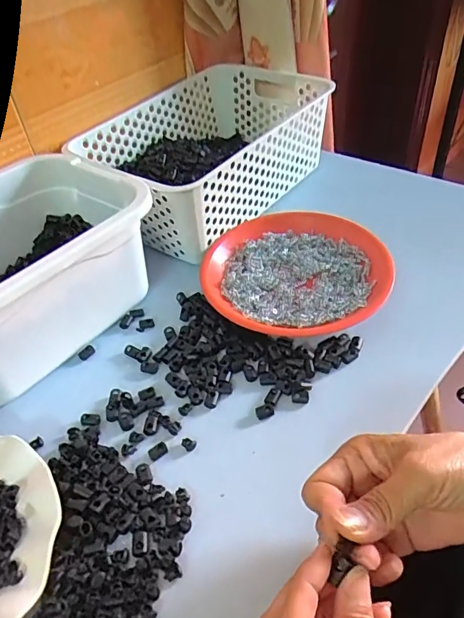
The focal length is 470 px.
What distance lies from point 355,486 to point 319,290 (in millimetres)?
239

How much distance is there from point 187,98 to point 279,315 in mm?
381

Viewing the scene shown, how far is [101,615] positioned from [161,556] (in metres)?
0.05

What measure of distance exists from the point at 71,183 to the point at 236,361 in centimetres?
26.7

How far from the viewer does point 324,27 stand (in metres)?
0.63

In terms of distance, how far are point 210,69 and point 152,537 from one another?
0.60 meters

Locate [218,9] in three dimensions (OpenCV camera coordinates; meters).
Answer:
(-0.018, -0.393, 0.618)

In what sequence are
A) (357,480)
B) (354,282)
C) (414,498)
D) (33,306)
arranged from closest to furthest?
(414,498)
(357,480)
(33,306)
(354,282)

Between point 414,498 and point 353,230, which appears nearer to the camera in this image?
point 414,498

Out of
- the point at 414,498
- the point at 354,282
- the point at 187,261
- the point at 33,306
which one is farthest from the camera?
the point at 187,261

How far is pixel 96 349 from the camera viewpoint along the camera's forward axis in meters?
0.47

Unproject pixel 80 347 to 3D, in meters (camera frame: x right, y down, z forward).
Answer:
(-0.150, 0.039, 0.466)

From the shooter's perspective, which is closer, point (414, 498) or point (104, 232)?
point (414, 498)

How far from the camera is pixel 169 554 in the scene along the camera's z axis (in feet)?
1.04

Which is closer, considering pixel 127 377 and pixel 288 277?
pixel 127 377

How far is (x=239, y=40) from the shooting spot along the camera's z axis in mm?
658

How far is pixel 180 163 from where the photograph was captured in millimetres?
570

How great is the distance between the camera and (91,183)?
1.623ft

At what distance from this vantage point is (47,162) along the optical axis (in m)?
0.50

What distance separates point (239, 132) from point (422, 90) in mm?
960

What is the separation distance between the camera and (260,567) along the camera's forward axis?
1.030ft

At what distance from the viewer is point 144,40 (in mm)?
603

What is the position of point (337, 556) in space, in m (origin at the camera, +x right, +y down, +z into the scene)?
(0.056, 0.130, 0.248)
